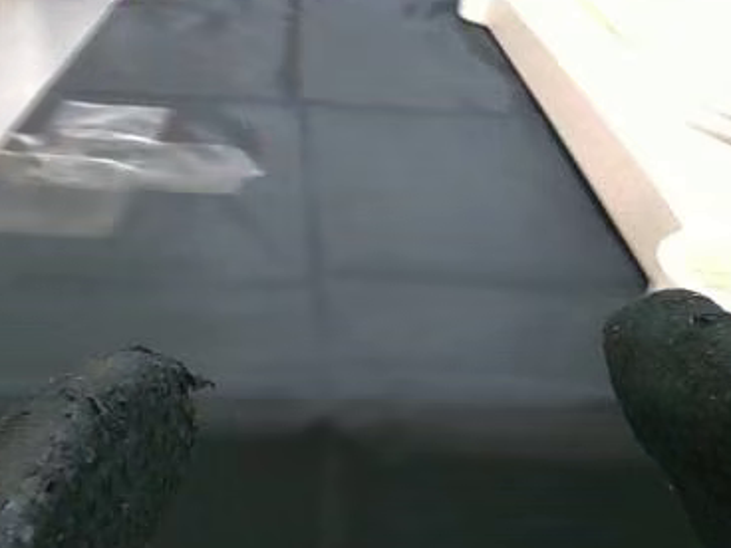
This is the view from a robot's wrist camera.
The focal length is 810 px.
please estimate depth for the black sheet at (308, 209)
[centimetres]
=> 35.9 centimetres or so.
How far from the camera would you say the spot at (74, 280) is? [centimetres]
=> Depth: 29.7 centimetres.
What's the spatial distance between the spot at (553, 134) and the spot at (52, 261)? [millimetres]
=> Around 284 millimetres.
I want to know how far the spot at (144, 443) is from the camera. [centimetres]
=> Looks like 8.5 centimetres.
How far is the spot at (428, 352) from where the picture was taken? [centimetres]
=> Roughly 27.8 centimetres.
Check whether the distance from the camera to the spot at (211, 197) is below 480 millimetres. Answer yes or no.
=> Yes.
